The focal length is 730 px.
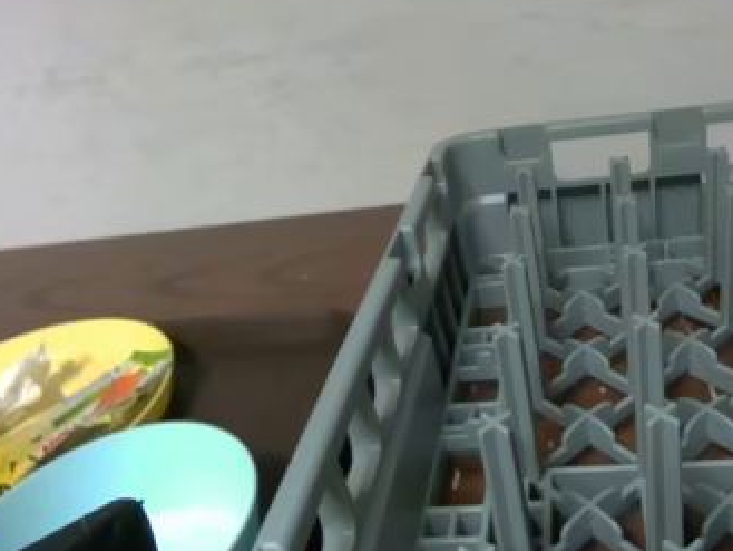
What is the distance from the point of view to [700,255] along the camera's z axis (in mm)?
437

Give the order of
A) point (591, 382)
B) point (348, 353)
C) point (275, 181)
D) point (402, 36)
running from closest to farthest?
point (348, 353), point (591, 382), point (402, 36), point (275, 181)

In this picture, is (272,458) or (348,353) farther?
(272,458)

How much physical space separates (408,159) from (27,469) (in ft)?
1.153

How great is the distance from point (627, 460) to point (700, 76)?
1.148 ft

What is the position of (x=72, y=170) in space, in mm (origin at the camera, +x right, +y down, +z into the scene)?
(-249, -90, 682)

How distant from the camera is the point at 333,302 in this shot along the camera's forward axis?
513mm

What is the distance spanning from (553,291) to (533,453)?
151 mm

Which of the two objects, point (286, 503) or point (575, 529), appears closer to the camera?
point (286, 503)

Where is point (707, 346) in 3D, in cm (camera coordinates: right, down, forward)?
(17.7, 3.7, 35.1)

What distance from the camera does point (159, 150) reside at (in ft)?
2.142

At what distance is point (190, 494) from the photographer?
1.112 feet

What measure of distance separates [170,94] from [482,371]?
382mm

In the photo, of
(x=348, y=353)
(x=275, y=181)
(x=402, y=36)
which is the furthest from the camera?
(x=275, y=181)

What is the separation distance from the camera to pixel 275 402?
423mm

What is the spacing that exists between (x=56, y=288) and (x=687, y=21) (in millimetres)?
540

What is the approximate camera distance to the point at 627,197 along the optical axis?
438mm

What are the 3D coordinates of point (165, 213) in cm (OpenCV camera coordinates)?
(-17.2, -5.5, 68.4)

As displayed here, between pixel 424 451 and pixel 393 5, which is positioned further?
pixel 393 5

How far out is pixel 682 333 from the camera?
0.375 meters

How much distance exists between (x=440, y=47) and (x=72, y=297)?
35.0 cm

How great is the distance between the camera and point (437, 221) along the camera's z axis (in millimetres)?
416

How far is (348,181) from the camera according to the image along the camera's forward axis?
629mm
